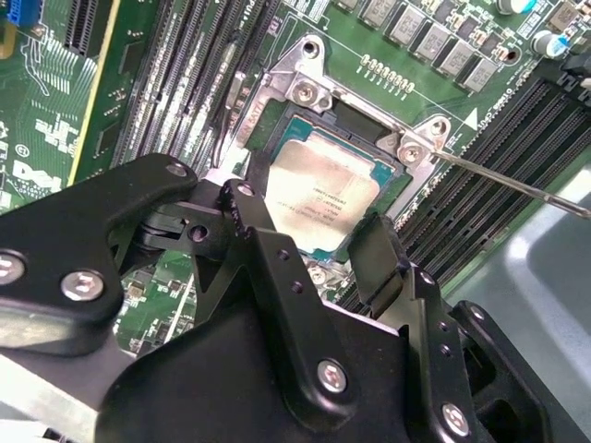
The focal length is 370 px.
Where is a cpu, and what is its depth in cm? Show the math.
Location: (323, 189)
Opposite edges: (270, 166), (362, 215)
Apparent size = √((362 - 270)² + (215 - 166)²) = 104 px
Physical size ≈ 4.4 cm
Depth = focal length × physical size / apparent size = 370 × 4.4 / 104 = 15.7 cm
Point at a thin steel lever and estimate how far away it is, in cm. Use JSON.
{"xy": [508, 180], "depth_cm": 10.7}
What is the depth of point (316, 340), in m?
0.07
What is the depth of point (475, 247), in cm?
16.9
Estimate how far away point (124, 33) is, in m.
0.10
